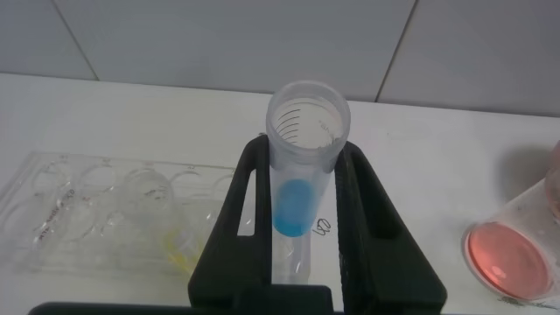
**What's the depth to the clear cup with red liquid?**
The camera is 272 millimeters from the clear cup with red liquid.

